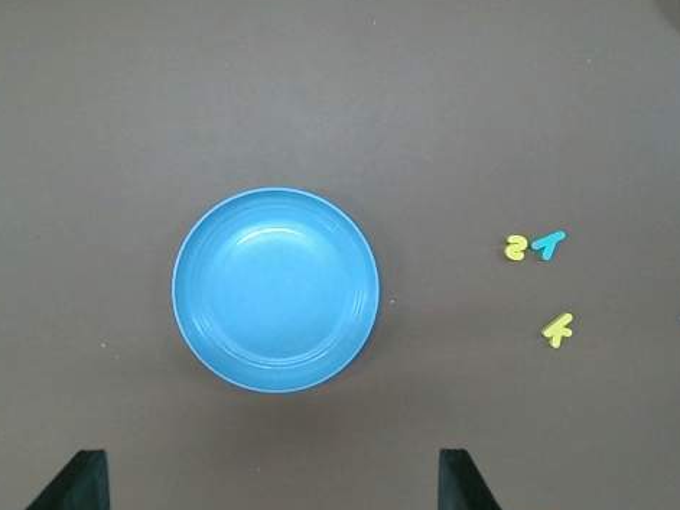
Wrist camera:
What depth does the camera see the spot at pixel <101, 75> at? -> The estimated depth of the spot at pixel <101, 75> from the camera is 532 millimeters.
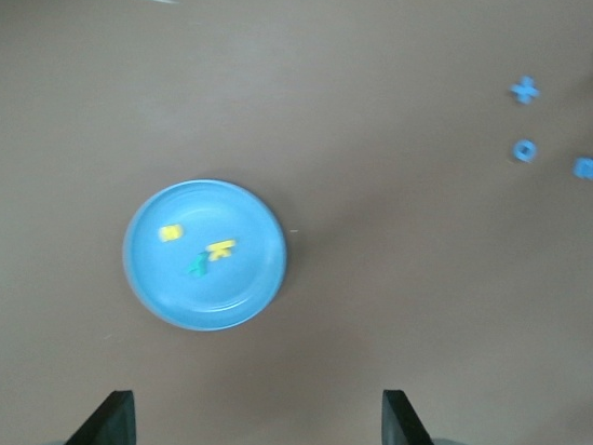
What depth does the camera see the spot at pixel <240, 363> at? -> The estimated depth of the spot at pixel <240, 363> from the camera is 581 millimeters.
